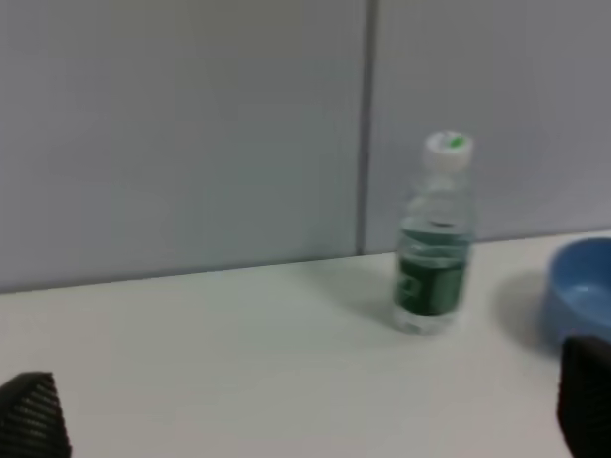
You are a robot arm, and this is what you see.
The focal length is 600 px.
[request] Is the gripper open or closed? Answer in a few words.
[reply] It is open.
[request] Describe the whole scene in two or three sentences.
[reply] A clear bottle with a white cap stands on a pale tabletop in front of a grey panelled wall. A round blue object is partly visible at the right edge. Dark gripper fingers show at the lower left and right edges.
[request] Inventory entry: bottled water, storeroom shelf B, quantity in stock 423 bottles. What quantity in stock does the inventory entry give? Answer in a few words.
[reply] 423 bottles
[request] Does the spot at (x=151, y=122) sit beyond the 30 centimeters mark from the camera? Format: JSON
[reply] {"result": true}
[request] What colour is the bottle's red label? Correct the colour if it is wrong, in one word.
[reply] Green
